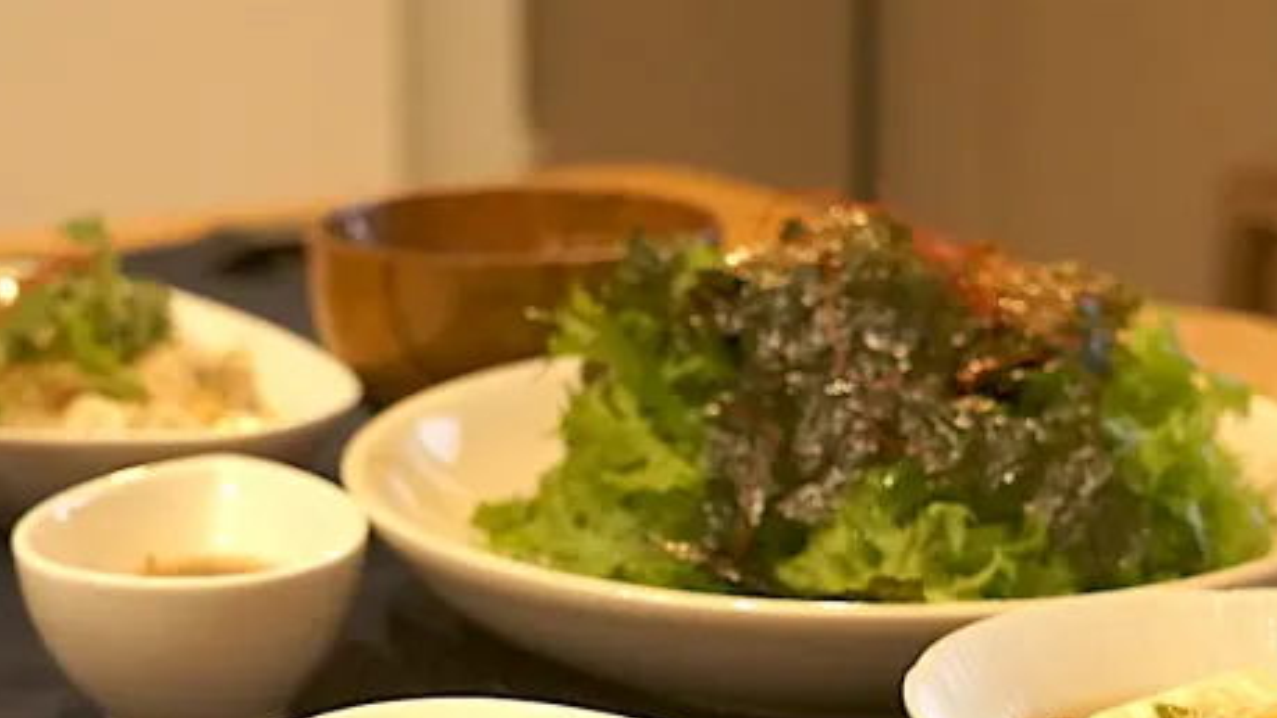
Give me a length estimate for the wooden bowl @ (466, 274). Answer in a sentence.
Along its longest axis, the wooden bowl @ (466, 274) measures 11.9 cm.
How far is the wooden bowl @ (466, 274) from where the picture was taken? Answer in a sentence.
The image puts the wooden bowl @ (466, 274) at a depth of 118.1 cm.
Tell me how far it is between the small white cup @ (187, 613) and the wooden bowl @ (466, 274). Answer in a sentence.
The distance separating the small white cup @ (187, 613) and the wooden bowl @ (466, 274) is roughly 28.2 cm.
